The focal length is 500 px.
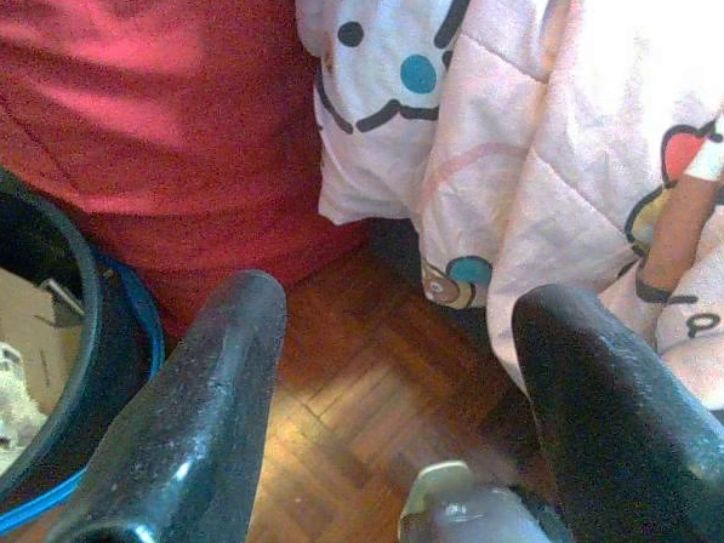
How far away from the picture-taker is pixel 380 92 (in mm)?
361

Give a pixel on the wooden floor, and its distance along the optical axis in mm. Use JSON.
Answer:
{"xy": [375, 389], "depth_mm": 616}

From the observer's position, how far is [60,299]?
446 millimetres

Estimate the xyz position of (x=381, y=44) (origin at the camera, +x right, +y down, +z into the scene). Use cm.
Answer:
(1.3, -15.8, 34.3)

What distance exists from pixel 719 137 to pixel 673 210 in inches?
1.56

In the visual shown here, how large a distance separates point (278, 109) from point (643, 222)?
1.044 ft

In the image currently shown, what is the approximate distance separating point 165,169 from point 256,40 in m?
0.130

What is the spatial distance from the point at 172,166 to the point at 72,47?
12.5 centimetres

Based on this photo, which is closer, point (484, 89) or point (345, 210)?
point (484, 89)

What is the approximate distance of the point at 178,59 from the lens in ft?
1.158

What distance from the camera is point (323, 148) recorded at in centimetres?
42.8

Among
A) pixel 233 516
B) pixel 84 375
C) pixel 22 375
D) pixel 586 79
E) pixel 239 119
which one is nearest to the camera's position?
pixel 233 516

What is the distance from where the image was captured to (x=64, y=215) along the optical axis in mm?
427

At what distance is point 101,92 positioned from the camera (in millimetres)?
337

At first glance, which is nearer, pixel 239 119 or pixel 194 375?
pixel 194 375

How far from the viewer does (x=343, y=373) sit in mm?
623

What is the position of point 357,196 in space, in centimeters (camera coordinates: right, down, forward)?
(-0.5, -6.7, 44.4)

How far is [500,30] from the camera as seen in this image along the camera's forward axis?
11.16 inches
